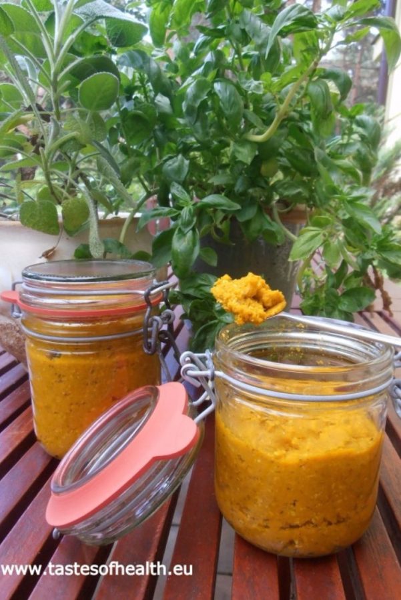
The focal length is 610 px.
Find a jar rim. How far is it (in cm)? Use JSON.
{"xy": [302, 335], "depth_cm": 35.3}
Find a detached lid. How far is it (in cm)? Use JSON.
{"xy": [125, 464], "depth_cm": 28.3}
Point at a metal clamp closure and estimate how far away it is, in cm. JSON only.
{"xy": [157, 325], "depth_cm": 35.7}
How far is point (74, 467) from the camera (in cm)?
31.6
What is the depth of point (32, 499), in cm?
34.5
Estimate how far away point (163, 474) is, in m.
0.300
